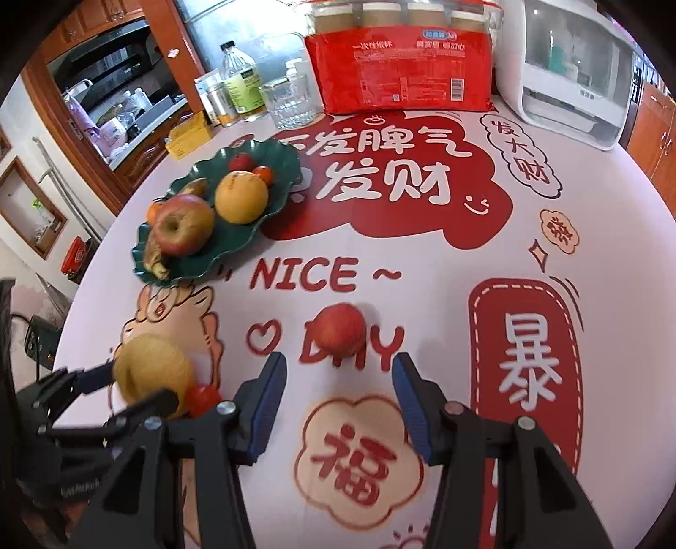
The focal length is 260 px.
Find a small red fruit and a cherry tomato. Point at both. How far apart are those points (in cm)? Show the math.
Small red fruit: at (339, 327), depth: about 14.8 cm
Cherry tomato: at (200, 397), depth: about 14.9 cm
Offset across the image: about 10.9 cm
Depth offset = 14.9 - 14.8 = 0.1 cm
Distance = sqrt(offset across the image^2 + depth offset^2) = sqrt(10.9^2 + 0.1^2) = 10.9 cm
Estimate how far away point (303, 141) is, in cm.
33.1
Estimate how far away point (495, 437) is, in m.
0.06
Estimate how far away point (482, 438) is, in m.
0.06
